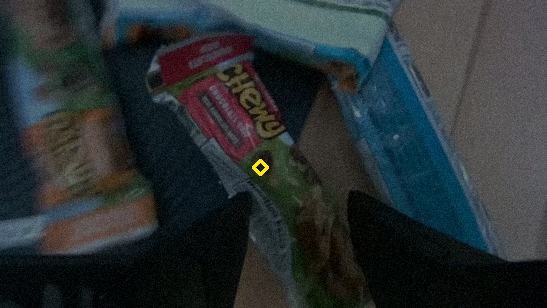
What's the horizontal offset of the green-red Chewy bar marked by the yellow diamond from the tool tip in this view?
left 1.5 cm
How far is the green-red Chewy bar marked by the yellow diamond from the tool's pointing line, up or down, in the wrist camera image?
up 1.9 cm
